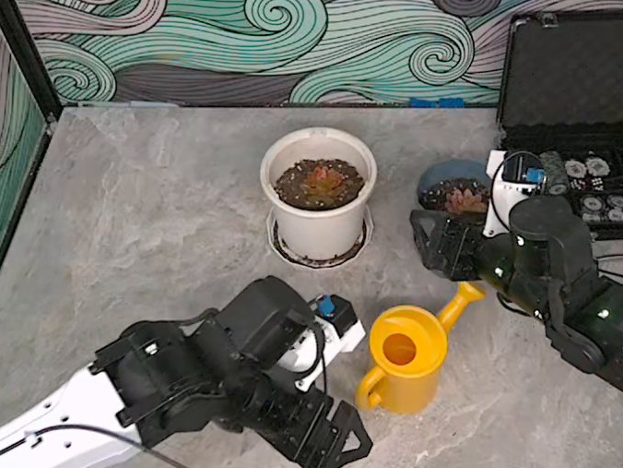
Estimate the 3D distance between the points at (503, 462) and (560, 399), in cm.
11.8
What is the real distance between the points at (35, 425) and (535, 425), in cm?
63.2
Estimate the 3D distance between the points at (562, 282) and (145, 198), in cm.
72.9
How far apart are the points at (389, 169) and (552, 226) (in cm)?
56.3
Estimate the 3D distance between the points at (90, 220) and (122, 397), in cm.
65.3
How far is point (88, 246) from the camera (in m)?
1.04
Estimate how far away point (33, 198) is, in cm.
110.8
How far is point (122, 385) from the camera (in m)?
0.48
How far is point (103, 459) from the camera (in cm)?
47.4
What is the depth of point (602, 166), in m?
1.14
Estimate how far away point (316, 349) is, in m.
0.56
